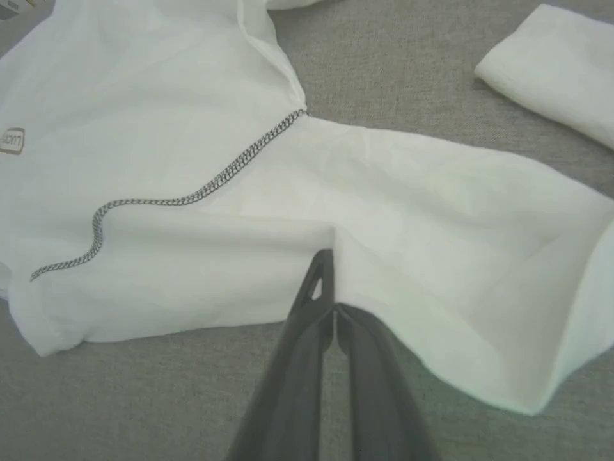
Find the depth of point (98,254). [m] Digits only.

0.182

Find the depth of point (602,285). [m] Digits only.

0.089

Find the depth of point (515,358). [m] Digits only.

0.104

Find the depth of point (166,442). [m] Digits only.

0.140

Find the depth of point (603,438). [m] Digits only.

0.094

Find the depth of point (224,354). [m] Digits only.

0.144

